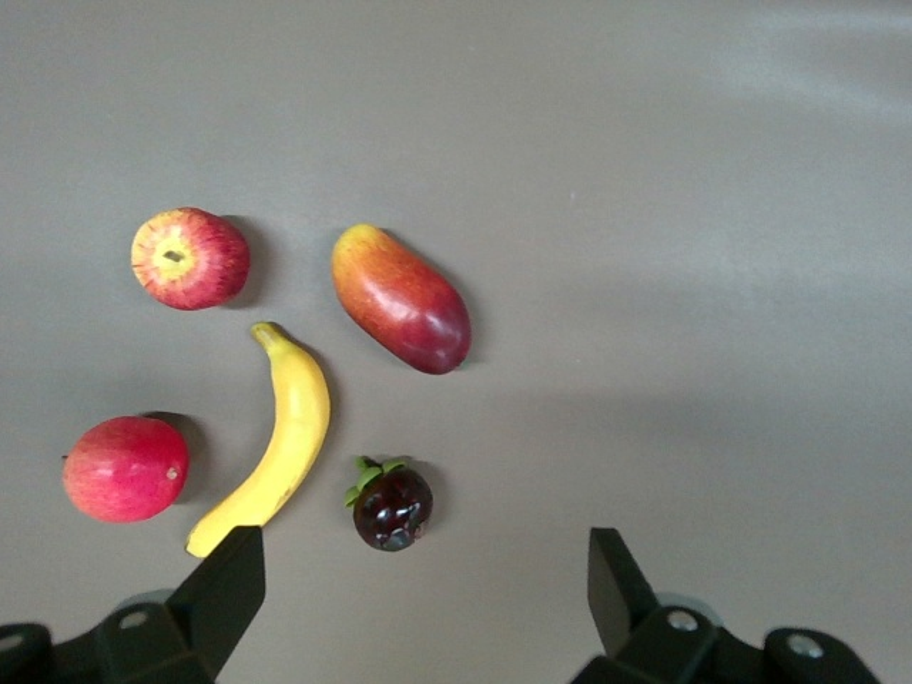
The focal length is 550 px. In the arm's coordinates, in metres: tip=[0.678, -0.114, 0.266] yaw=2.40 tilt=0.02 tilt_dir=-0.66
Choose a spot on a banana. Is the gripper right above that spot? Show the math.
Banana: pixel (299, 384)
Spot straight below the gripper: (454, 397)
Error right in the picture ≈ -0.110 m
Error up in the picture ≈ 0.017 m
Picture right, in the arm's axes = (cos(yaw), sin(yaw)) = (cos(2.40), sin(2.40)) = (-0.737, 0.675)
Picture up, in the arm's axes = (-sin(yaw), cos(yaw)) = (-0.675, -0.737)
Move = error right × picture right + error up × picture up = -0.110 × (-0.737, 0.675) + 0.017 × (-0.675, -0.737) = (0.070, -0.087) m
Target = tip + move = (0.678, -0.114) + (0.070, -0.087) = (0.748, -0.201) m
Distance to move = √(0.070² + (-0.087)²) = 0.112 m
Lined up (within 0.02 m)? 0.112 ≥ 0.02, so no
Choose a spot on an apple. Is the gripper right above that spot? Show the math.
Apple: pixel (191, 257)
Spot straight below the gripper: (454, 397)
Error right in the picture ≈ -0.167 m
Error up in the picture ≈ 0.107 m
Picture right, in the arm's axes = (cos(yaw), sin(yaw)) = (cos(2.40), sin(2.40)) = (-0.737, 0.675)
Picture up, in the arm's axes = (-sin(yaw), cos(yaw)) = (-0.675, -0.737)
Move = error right × picture right + error up × picture up = -0.167 × (-0.737, 0.675) + 0.107 × (-0.675, -0.737) = (0.051, -0.192) m
Target = tip + move = (0.678, -0.114) + (0.051, -0.192) = (0.729, -0.306) m
Distance to move = √(0.051² + (-0.192)²) = 0.199 m
Lined up (within 0.02 m)? 0.199 ≥ 0.02, so no
